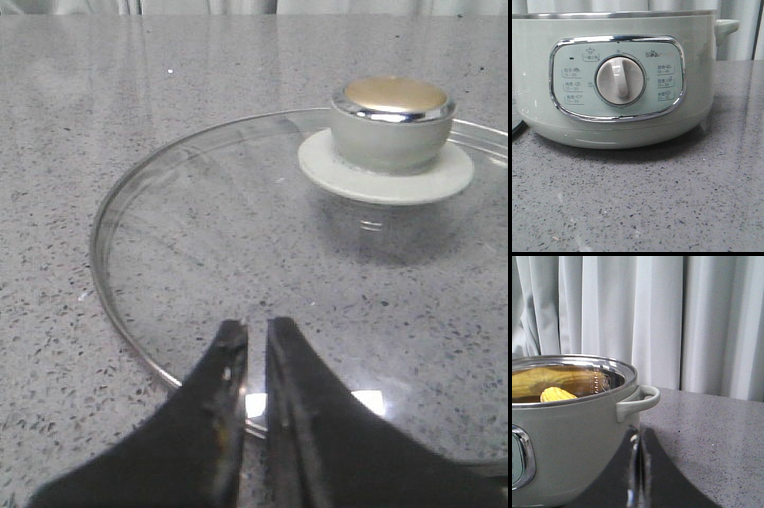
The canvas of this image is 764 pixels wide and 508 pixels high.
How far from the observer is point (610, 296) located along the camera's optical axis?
74.2 cm

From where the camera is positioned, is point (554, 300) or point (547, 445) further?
point (554, 300)

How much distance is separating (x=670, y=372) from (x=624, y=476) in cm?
64.6

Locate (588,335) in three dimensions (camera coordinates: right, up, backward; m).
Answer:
(-0.152, 0.144, -0.796)

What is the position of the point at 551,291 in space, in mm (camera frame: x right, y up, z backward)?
(-282, 296, -840)

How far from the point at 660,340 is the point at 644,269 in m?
0.19

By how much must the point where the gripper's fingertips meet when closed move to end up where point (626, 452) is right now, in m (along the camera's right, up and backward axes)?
(-0.005, 0.004, 0.026)

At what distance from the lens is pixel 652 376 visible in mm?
732

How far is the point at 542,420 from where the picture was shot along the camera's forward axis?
250 mm

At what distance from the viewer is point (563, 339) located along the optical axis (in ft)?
2.85

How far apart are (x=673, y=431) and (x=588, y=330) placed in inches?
17.87

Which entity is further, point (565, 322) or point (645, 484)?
point (565, 322)

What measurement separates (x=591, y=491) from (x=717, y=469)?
13.58 inches

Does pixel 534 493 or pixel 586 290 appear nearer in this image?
pixel 534 493

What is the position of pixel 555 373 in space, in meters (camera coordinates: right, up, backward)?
(-0.150, 0.016, -0.467)

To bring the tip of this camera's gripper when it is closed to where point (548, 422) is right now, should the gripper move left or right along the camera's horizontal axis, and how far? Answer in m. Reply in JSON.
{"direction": "left", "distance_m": 0.088}

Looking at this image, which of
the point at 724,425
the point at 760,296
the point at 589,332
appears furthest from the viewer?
the point at 589,332

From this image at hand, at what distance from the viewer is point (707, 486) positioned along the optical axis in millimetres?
340

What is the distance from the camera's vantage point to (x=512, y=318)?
3.110 feet

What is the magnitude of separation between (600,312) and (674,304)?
221mm

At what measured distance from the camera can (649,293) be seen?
26.45 inches

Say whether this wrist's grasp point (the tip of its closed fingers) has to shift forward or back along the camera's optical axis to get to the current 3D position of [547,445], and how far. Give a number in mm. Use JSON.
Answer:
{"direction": "forward", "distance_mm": 140}

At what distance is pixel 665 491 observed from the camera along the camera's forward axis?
0.07 meters

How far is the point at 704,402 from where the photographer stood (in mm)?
625

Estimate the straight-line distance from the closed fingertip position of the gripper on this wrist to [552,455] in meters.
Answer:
0.17

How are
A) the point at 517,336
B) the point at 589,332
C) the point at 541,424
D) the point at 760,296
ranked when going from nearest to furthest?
the point at 541,424, the point at 760,296, the point at 589,332, the point at 517,336
